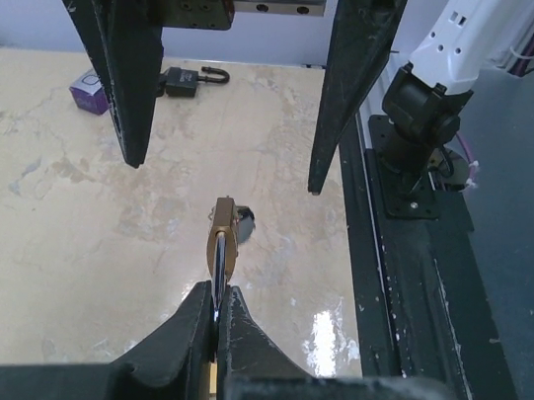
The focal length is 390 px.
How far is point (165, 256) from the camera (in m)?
0.469
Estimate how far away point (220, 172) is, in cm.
54.9
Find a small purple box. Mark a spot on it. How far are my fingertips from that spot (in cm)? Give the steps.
Where the fingertips would meet: pixel (217, 294), depth: about 14.8 cm
Small purple box: pixel (87, 89), depth: about 58.1 cm
Ahead = object depth - fingertip depth = 58.1 - 14.8 = 43.3 cm
Right of the fingertips: about -22.3 cm
Down from the fingertips: about -23.8 cm
Total distance = sqrt(ahead^2 + right^2 + down^2) = sqrt(43.3^2 + (-22.3)^2 + (-23.8)^2) = 54.2 cm
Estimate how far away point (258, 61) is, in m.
0.749
